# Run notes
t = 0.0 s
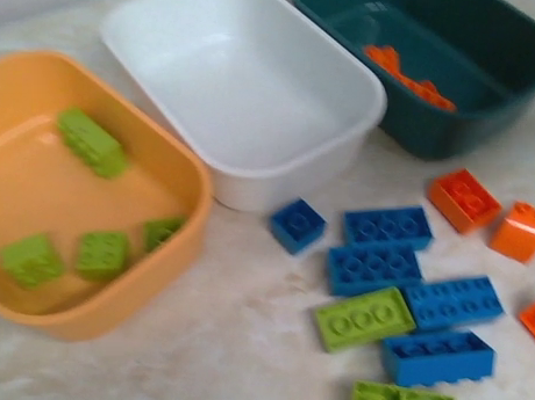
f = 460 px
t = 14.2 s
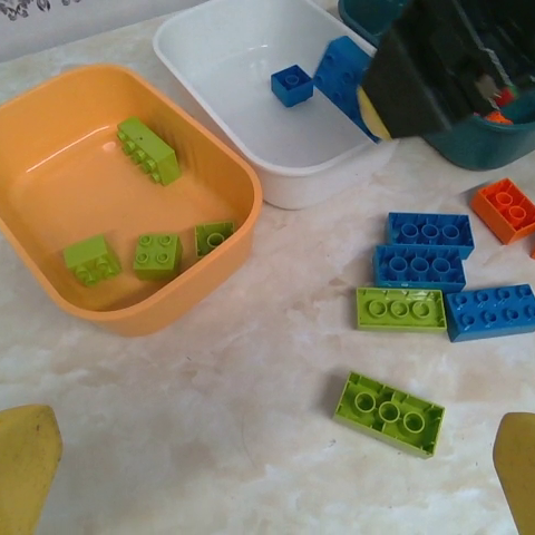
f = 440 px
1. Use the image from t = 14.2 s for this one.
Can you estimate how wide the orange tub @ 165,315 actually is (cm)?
16.3 cm.
